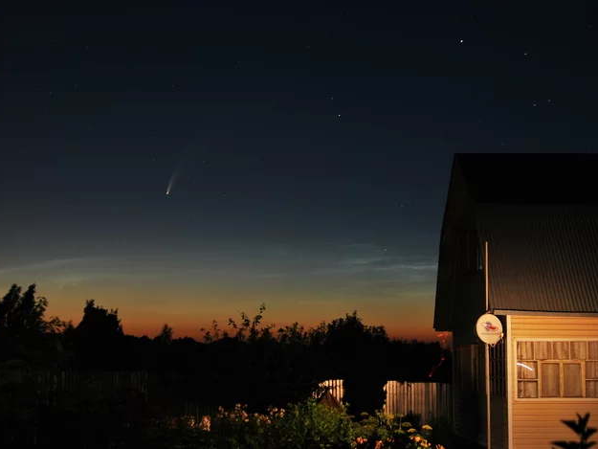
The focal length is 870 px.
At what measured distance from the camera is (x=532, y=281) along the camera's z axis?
61.2ft

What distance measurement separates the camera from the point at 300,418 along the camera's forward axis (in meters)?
14.6

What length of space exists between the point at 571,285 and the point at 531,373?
7.01ft

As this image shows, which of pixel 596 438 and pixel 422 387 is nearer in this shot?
pixel 596 438

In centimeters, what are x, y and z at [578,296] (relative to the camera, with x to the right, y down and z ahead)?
(593, 152, 1844)

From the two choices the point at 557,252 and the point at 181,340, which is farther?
the point at 181,340

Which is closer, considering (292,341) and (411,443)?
(411,443)

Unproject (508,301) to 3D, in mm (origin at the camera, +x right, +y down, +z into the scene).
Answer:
(4412, 1612, 18314)

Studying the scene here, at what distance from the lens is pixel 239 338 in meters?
26.9

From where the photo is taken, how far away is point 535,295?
60.5 feet

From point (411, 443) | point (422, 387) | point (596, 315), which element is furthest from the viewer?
point (422, 387)

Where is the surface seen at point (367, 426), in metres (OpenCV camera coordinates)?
(1.16, 3.39, 14.64)

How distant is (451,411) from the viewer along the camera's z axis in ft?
86.3

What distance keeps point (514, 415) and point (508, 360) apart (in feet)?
4.32

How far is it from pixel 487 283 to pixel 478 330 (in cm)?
178

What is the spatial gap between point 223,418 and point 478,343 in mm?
8786

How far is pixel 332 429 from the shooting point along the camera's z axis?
14089 millimetres

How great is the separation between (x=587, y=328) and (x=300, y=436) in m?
8.28

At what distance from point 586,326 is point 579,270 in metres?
1.27

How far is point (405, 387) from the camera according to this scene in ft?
88.1

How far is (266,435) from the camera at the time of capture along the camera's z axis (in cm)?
1415

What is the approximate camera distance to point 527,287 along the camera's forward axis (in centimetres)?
1856

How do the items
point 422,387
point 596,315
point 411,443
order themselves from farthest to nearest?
point 422,387 → point 596,315 → point 411,443
